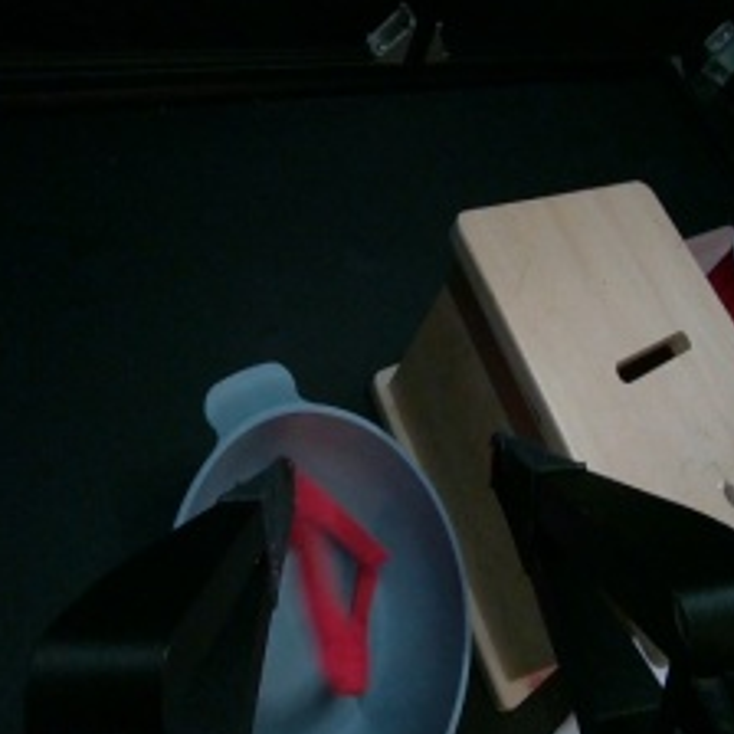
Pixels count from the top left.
In this image, the depth of the surface at 211,552 is roughly 0.093m.
Along the camera's viewing axis, the surface at 106,693 is 0.069m out.
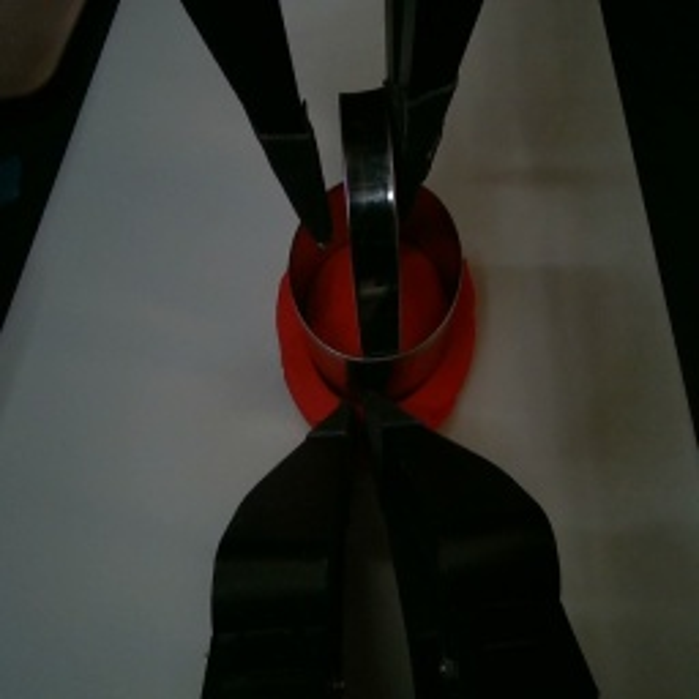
In this image, the depth of the surface at 339,400 is roughly 0.144m.
Along the camera's viewing axis, the surface at 596,55 is 0.204m out.
